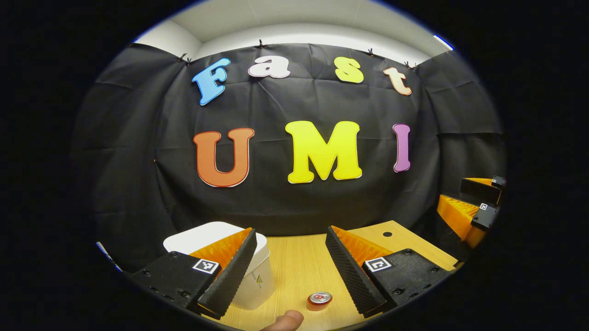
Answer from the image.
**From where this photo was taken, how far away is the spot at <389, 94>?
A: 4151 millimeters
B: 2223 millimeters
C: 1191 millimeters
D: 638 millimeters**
D

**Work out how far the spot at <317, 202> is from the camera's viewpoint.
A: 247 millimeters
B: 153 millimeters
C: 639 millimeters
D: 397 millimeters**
C

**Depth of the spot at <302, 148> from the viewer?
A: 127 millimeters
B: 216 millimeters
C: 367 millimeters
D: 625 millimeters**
D

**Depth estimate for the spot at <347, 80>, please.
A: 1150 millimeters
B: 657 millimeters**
B

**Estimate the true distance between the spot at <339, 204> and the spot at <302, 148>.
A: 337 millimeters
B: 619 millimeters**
A

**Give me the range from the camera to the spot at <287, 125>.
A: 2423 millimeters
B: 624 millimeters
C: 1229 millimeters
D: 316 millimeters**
B

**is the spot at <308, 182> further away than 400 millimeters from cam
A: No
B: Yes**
B

